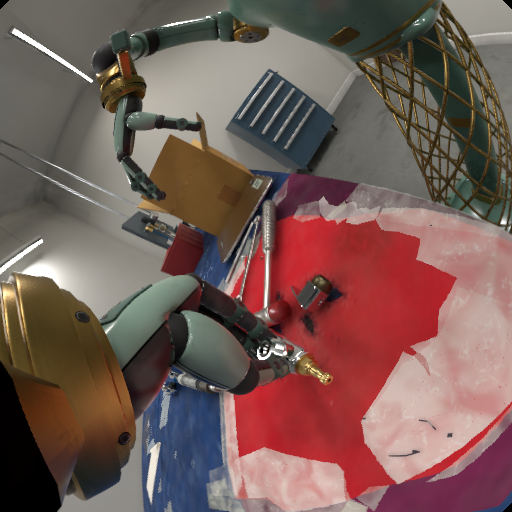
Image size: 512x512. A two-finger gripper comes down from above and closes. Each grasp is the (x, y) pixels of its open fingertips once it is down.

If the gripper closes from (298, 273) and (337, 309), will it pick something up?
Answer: Yes

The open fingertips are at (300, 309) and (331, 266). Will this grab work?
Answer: Yes

